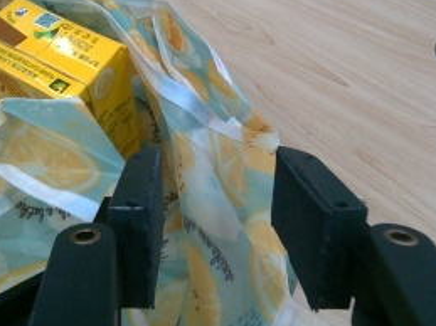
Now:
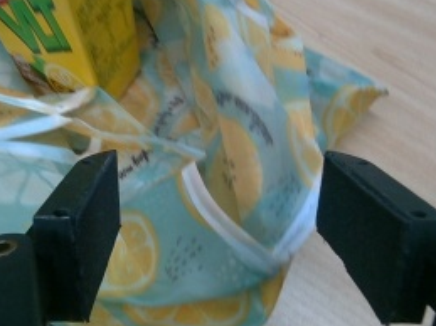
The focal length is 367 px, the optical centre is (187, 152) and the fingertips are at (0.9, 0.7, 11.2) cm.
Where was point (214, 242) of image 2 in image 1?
out of view
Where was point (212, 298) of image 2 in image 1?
out of view
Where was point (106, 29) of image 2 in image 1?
[112, 140]
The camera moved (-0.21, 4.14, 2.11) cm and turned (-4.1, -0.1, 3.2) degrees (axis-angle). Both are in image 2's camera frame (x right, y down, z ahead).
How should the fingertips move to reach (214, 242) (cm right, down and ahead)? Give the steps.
In image 1: out of view, so can't triangulate
Depth ≈ 14.0 cm
Right of the camera = (x − centre x) × depth / focal length = (214 − 187) × 14.0 / 367 = 1.0 cm
Down from the camera = (y − centre y) × depth / focal length = (242 − 152) × 14.0 / 367 = 3.4 cm
From the fingertips = (right, down, depth) − fingertips = (1.0, 3.4, 14.0) − (0.9, 0.7, 11.2) = (0.1, 2.7, 2.8) cm
Would closing now pinch that exact spot? no
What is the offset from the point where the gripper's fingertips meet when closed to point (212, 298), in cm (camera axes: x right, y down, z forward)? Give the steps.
In image 1: out of view, so can't triangulate
Depth ≈ 14.2 cm
Right of the camera = (x − centre x) × depth / focal length = (212 − 187) × 14.2 / 367 = 1.0 cm
Down from the camera = (y − centre y) × depth / focal length = (298 − 152) × 14.2 / 367 = 5.6 cm
From the fingertips = (right, down, depth) − fingertips = (1.0, 5.6, 14.2) − (0.9, 0.7, 11.2) = (0.1, 4.9, 3.0) cm
Would closing now pinch that exact spot? no
